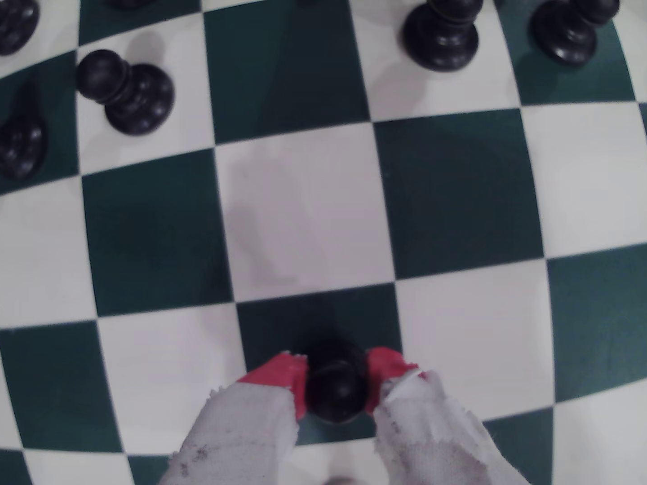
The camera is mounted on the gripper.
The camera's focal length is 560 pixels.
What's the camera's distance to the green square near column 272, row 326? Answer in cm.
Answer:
12.7cm
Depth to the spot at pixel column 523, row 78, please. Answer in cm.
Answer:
12.4cm
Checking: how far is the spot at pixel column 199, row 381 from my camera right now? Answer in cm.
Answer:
12.8cm
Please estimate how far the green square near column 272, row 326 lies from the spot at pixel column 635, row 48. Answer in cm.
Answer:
12.5cm
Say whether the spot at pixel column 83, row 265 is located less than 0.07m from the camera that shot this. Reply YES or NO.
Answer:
NO
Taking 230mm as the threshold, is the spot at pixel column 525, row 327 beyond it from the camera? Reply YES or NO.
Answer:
NO
